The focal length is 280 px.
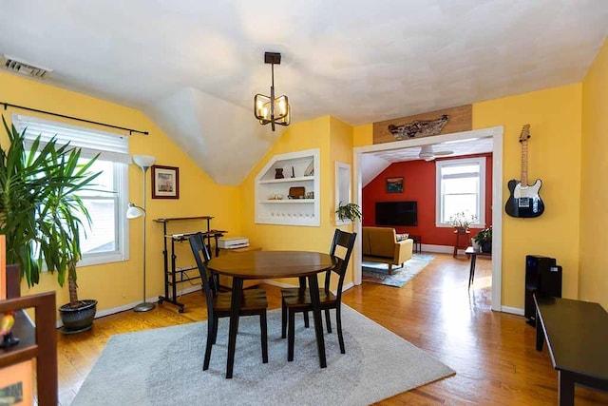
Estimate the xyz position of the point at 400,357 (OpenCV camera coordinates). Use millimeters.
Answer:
(777, 1241, 2273)

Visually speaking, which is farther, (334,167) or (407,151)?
(407,151)

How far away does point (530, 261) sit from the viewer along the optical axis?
289cm

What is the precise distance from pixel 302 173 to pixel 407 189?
14.6 feet

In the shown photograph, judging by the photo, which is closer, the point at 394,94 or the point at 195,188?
the point at 394,94

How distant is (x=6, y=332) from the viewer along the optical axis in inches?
29.5

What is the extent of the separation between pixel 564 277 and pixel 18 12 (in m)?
5.13

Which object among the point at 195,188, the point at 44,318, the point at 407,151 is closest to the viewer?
the point at 44,318

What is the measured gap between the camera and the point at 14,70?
2.52 meters

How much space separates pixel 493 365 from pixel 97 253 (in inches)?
157

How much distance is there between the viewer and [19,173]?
230 centimetres

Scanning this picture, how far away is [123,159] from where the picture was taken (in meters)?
3.33

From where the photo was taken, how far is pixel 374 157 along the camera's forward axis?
6.95 m

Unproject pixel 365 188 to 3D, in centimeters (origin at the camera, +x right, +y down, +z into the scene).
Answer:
(186, -43, 855)

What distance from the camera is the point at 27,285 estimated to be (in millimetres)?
2682

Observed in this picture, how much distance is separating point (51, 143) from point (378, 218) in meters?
7.23

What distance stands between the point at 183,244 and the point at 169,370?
83.4 inches

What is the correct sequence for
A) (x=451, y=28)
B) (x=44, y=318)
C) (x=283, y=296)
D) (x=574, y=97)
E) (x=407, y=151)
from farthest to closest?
(x=407, y=151) > (x=574, y=97) > (x=283, y=296) > (x=451, y=28) > (x=44, y=318)

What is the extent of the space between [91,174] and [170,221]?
1022mm

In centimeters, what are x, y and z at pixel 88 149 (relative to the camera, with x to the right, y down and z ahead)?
(-233, -58, 306)

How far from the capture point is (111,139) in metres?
3.31

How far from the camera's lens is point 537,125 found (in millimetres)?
3086
